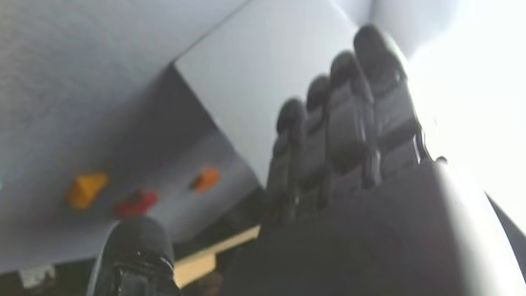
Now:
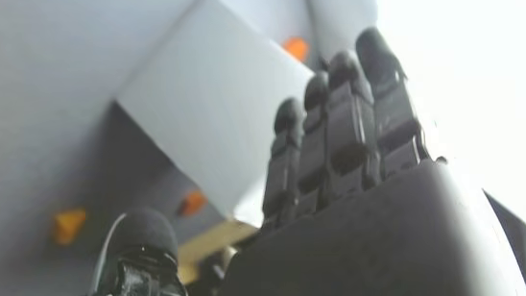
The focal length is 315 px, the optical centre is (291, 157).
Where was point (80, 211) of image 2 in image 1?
[102, 176]
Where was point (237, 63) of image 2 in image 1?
[319, 47]
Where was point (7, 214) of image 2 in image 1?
[31, 171]
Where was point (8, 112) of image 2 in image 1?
[62, 60]
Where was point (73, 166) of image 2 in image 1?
[110, 128]
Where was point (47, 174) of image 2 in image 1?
[83, 133]
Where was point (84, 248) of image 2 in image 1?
[96, 212]
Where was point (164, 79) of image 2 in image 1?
[233, 50]
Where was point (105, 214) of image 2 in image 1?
[124, 181]
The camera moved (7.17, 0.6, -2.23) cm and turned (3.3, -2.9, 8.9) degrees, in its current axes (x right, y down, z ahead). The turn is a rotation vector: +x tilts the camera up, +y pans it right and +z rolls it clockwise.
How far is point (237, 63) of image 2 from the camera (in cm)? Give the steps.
Same point in image 1: (319, 47)
Lens distortion: small
Without the rotation = (319, 47) rotated by (-3.3, 2.9, -8.9) degrees = (319, 62)
Parallax in x = 319 - 237 = 82 px
Pixels from centre = 319 - 291 = 28 px
Depth = (focal length · move right - pixels from centre · move ahead) / parallax = (315 · 7.17 - 28 · (-2.23)) / 82 = (2258.55 - (-62.44)) / 82 = 2320.99 / 82 = 28.3 cm
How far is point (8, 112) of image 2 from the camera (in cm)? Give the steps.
Same point in image 1: (62, 60)
Lens distortion: small
Without the rotation = (62, 60) rotated by (-3.3, 2.9, -8.9) degrees = (78, 116)
Parallax in x = 78 - 8 = 70 px
Pixels from centre = 78 - 291 = -213 px
Depth = (focal length · move right - pixels from centre · move ahead) / parallax = (315 · 7.17 - (-213) · (-2.23)) / 70 = (2258.55 - 474.99) / 70 = 1783.56 / 70 = 25.5 cm
